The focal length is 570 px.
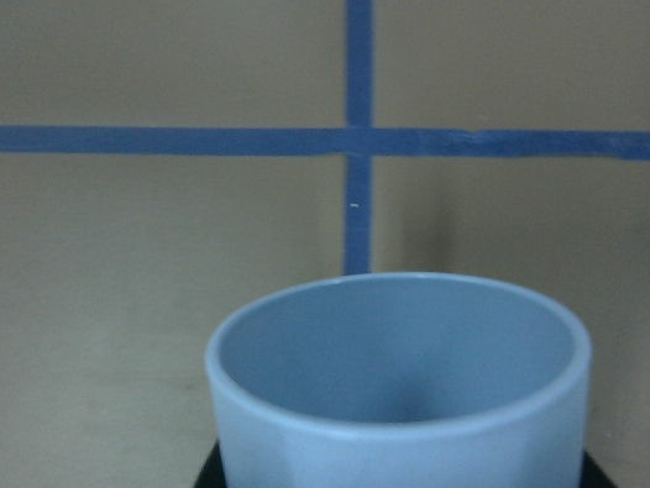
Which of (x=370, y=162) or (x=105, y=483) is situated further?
(x=105, y=483)

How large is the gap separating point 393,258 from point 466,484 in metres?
0.099

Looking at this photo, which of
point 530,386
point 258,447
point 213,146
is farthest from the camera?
point 213,146

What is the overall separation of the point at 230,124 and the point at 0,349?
0.124 meters

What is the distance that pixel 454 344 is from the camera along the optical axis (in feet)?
0.618

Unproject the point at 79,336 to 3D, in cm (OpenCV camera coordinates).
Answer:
(-9.2, 3.5, 22.0)

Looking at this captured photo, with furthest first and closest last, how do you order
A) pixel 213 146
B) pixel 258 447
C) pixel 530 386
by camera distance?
1. pixel 213 146
2. pixel 530 386
3. pixel 258 447

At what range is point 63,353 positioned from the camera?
0.221m

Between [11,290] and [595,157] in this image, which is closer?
[595,157]

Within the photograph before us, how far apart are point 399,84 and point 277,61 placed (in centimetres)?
4.4

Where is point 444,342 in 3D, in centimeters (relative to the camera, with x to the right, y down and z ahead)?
(4.0, 3.3, 18.9)

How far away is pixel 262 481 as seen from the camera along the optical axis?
0.122 meters

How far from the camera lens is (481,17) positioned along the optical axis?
0.635ft

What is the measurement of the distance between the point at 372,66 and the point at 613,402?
0.147 meters

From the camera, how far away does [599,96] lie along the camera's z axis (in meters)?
0.192

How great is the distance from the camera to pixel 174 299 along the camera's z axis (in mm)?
215

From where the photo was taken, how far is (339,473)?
4.65 inches

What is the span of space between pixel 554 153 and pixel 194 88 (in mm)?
128

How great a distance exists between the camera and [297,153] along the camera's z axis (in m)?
0.205

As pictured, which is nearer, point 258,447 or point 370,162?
point 258,447

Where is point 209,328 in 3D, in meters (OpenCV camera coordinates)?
(-0.043, 0.031, 0.214)

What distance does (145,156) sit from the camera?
211mm

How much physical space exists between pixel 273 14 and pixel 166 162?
6.5cm
